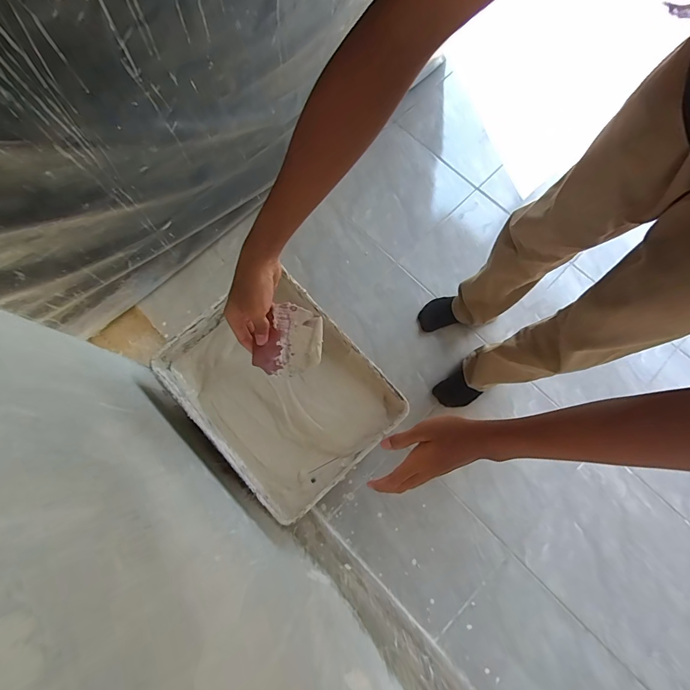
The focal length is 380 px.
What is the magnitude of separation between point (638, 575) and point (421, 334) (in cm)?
84.2

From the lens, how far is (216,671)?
0.279 metres

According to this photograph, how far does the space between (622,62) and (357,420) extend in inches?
73.61

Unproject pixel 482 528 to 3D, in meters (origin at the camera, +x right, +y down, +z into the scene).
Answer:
(0.373, 0.498, 1.025)

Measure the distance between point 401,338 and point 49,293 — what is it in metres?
0.889

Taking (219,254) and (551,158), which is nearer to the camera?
(219,254)

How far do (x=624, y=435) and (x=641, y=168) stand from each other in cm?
38.9

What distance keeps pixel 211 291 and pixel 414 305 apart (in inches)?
25.88

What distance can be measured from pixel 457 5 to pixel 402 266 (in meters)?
0.918

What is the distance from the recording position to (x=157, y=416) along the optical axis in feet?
1.890

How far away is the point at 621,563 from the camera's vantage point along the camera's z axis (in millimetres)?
988

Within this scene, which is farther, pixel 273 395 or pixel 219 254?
pixel 219 254

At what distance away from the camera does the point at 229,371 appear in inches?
25.88

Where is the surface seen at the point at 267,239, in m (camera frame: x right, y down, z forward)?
(-0.087, -0.119, 0.426)

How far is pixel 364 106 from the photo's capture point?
1.219ft

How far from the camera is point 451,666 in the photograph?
36.77 inches

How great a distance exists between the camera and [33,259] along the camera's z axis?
0.741m

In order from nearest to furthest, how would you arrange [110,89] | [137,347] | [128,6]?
1. [128,6]
2. [110,89]
3. [137,347]

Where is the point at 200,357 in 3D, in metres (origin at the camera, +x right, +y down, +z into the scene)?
(-0.260, 0.023, 0.679)

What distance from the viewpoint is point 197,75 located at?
2.166ft

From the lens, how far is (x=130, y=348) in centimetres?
117.4

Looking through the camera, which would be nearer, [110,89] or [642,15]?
[110,89]

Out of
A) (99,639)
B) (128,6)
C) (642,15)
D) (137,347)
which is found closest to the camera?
(99,639)
